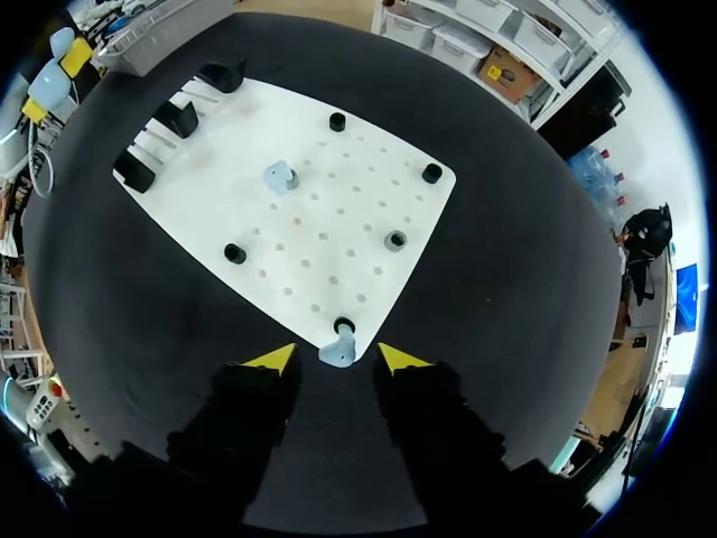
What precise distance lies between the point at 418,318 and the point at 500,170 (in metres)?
0.156

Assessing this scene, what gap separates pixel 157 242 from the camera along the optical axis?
145 mm

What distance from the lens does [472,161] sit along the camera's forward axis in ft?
0.564

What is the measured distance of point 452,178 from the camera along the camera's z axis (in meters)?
0.160

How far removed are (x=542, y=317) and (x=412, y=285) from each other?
13.9 cm

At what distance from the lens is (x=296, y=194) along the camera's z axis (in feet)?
0.499

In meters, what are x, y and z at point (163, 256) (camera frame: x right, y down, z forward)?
(-0.141, -0.004, 0.145)

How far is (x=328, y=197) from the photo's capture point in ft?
0.501

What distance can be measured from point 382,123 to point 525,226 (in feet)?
0.512

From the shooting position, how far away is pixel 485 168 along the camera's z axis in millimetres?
172

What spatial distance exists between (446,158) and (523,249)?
0.339ft

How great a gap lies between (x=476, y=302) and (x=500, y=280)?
0.029m

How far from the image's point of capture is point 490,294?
155 mm

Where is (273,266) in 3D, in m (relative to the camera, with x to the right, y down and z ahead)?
(-0.044, 0.003, 0.144)

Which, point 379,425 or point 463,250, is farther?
point 463,250

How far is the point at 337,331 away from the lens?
131mm

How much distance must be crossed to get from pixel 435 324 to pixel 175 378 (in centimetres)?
19.9

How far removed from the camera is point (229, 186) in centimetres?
15.0

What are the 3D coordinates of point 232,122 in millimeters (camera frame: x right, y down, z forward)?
(-95, -117, 159)
